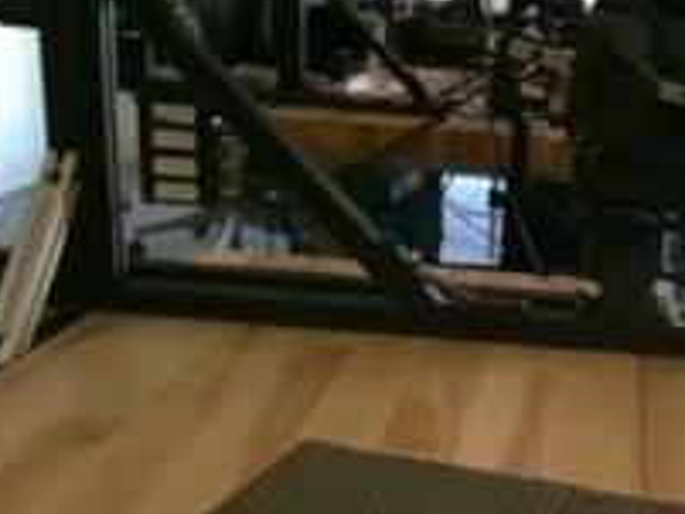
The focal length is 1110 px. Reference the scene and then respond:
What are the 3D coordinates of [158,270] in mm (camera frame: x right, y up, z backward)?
(-123, -12, -842)

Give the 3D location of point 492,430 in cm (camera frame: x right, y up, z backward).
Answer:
(8.2, -9.5, -60.7)

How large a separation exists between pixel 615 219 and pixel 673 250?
1.94 inches

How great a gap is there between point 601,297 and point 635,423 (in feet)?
0.472

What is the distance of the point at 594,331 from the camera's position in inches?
29.29

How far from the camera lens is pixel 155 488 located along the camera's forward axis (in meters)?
0.548

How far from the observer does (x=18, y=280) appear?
751 millimetres

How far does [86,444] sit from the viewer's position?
0.600 m

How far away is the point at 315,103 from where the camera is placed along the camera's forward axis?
6.403ft

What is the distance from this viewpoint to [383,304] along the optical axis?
0.781 metres

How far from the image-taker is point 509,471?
0.556m

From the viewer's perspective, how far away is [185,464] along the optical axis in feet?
1.882

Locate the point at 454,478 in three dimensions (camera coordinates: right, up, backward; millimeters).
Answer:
(55, -109, -548)

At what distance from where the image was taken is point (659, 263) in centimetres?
73.0
